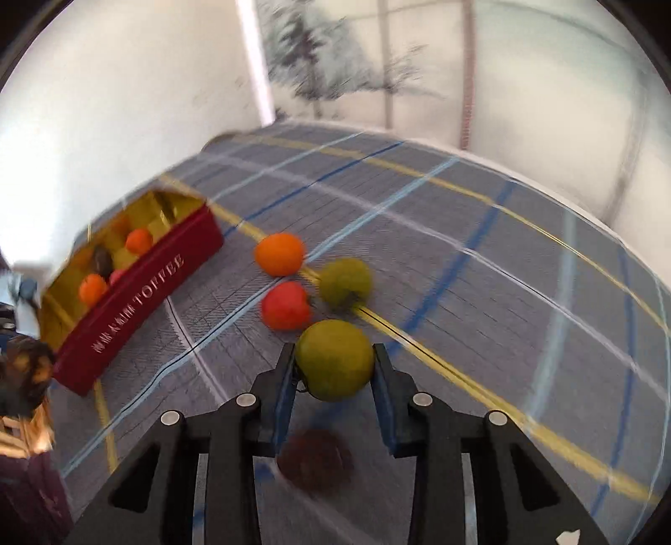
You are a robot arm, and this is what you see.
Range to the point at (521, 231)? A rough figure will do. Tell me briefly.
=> I'd say 23 centimeters.
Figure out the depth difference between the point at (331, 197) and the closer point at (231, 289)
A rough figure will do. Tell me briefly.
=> The gap is 8 centimeters.
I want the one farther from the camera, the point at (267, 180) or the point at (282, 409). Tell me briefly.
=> The point at (267, 180) is the more distant one.
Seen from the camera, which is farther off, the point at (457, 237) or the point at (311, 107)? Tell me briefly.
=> The point at (311, 107) is more distant.
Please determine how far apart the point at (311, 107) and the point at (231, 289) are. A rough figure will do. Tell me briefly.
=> Looks like 148 centimeters.
